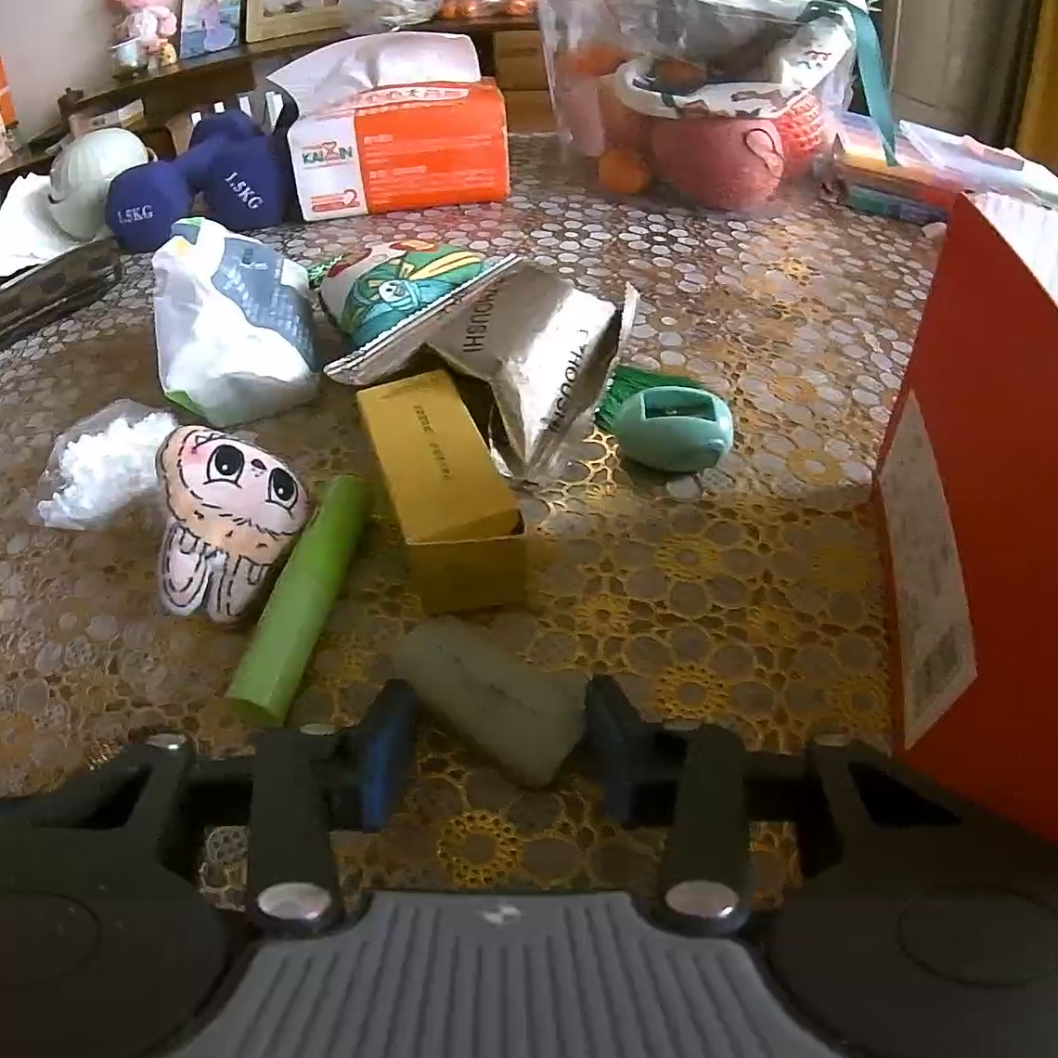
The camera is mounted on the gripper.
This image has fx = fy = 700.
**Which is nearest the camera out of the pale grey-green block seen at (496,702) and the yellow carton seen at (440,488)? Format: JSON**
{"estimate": "pale grey-green block"}

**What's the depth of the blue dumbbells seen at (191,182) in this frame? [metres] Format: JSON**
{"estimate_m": 0.405}

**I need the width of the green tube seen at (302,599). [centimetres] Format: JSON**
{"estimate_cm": 1.8}

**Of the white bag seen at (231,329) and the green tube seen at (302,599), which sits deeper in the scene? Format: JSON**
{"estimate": "white bag"}

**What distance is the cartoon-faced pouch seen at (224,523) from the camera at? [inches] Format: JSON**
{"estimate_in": 7.3}

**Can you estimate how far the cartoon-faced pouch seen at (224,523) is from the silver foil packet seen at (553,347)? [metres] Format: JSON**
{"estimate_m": 0.112}

